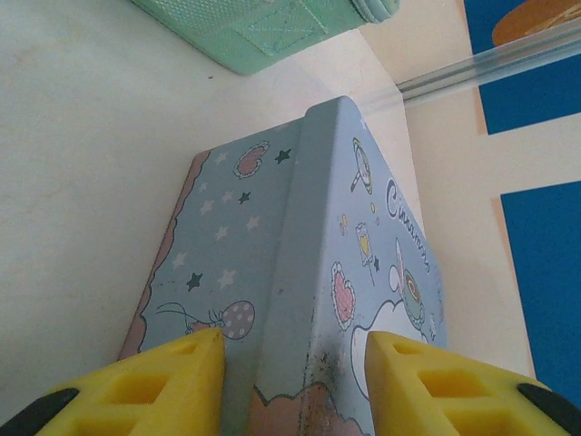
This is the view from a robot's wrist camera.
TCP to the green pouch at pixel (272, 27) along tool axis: 11.9cm.
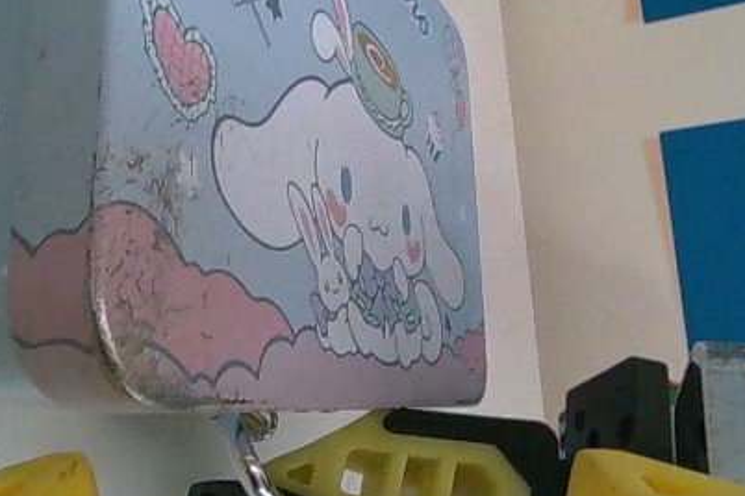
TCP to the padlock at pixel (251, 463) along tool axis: 4.0cm.
